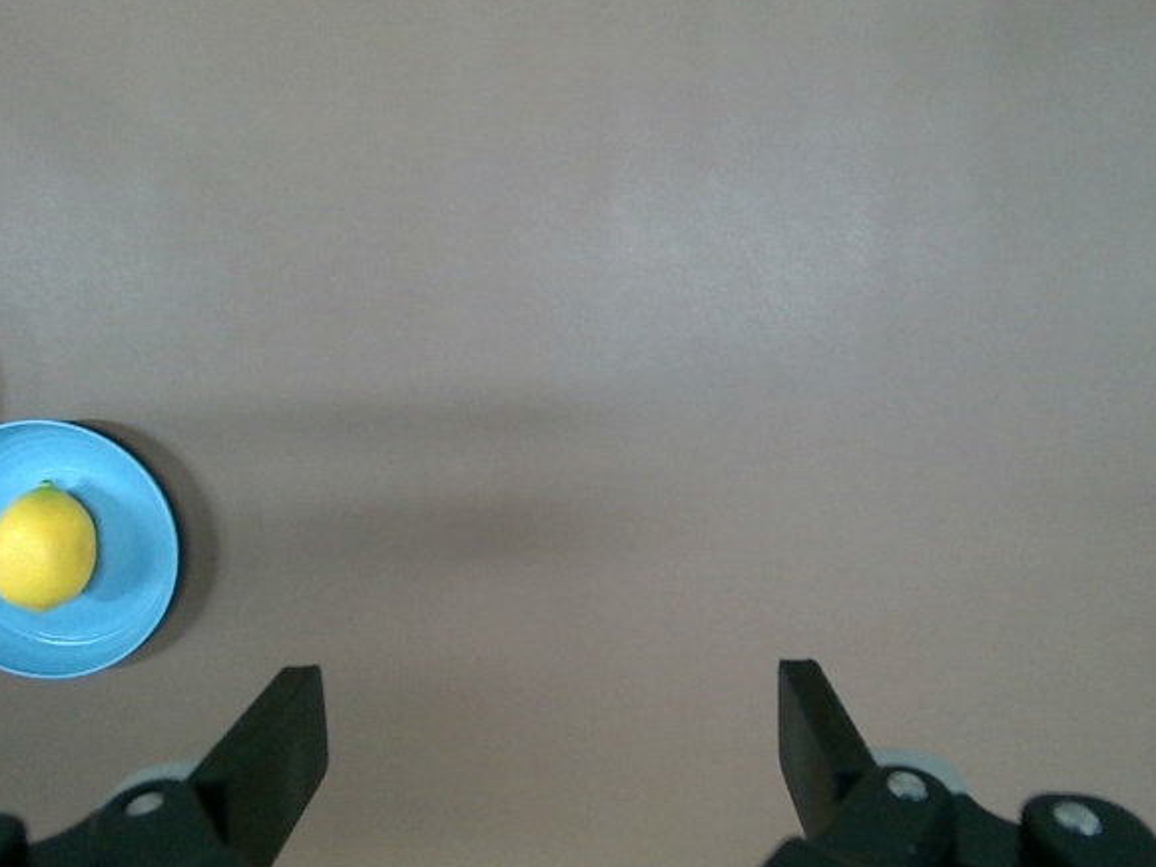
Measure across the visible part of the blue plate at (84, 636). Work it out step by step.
Actual size: about 19.2 cm
Opposite edges: (70, 425), (70, 676)
Size in pixels = 676 - 425 = 251 px
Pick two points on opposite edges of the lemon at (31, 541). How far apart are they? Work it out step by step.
Actual size: about 7.5 cm
Opposite edges: (2, 513), (80, 590)
Size in pixels = sqrt((80 - 2)^2 + (590 - 513)^2) = 110 px
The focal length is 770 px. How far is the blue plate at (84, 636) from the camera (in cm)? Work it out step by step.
Distance = focal length * actual size / size in pixels = 770 * 19.2 / 251 = 58.9 cm
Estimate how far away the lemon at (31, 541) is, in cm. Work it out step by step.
Distance = focal length * actual size / size in pixels = 770 * 7.5 / 110 = 52.5 cm
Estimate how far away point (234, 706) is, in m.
0.606
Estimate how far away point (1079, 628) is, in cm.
59.9
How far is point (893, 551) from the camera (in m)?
0.594
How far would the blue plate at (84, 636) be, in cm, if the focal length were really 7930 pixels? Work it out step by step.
Distance = focal length * actual size / size in pixels = 7930 * 19.2 / 251 = 606.6 cm
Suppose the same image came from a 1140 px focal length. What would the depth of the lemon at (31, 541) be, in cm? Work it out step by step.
Distance = focal length * actual size / size in pixels = 1140 * 7.5 / 110 = 77.7 cm
